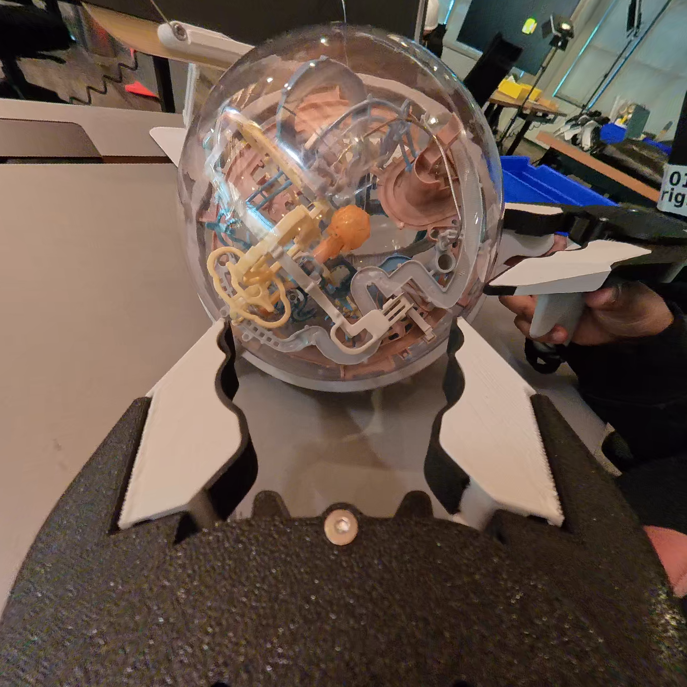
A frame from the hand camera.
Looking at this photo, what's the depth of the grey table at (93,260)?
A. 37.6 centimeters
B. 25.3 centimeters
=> B
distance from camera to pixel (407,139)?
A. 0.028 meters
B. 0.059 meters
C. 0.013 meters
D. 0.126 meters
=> D
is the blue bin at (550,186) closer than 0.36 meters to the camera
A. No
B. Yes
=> A
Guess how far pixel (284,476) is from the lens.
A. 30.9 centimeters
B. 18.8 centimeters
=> B
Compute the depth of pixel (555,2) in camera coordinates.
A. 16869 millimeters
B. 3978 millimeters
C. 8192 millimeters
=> B
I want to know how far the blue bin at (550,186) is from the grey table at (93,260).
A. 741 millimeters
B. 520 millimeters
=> A
